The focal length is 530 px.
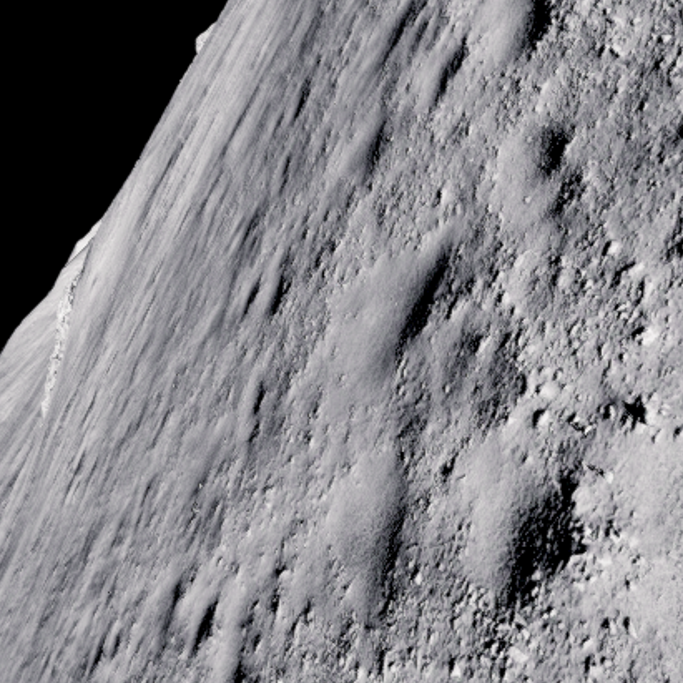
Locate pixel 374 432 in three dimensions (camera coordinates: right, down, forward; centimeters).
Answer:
(25, 67, 400)

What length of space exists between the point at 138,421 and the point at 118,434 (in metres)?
1.89

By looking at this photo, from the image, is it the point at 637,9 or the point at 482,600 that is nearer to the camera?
the point at 482,600

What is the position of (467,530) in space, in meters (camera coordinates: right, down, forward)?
(0.69, 1.03, 2.96)

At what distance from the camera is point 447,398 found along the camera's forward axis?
3.43 meters

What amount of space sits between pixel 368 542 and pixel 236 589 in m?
2.08

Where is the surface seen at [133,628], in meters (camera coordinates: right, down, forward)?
(-2.75, 3.79, 7.31)

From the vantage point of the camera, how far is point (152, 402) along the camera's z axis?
36.0 feet

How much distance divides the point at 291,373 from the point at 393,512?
7.92 feet

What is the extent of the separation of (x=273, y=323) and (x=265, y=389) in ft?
3.01

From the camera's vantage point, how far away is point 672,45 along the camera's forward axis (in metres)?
2.78

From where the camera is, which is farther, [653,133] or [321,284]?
[321,284]

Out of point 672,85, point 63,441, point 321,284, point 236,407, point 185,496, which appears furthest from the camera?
point 63,441

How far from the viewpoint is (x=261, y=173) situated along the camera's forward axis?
9.72 m

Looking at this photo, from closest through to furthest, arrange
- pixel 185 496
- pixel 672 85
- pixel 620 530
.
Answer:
pixel 620 530 → pixel 672 85 → pixel 185 496

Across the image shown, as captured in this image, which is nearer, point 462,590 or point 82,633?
point 462,590

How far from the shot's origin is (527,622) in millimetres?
2492

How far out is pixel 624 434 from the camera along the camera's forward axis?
2.37 m

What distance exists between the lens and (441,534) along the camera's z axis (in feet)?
10.2

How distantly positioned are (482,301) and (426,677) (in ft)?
7.07

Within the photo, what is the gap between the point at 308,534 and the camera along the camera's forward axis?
4343 mm

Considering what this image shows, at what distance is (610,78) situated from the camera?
3.09 m

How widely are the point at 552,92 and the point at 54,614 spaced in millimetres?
14020
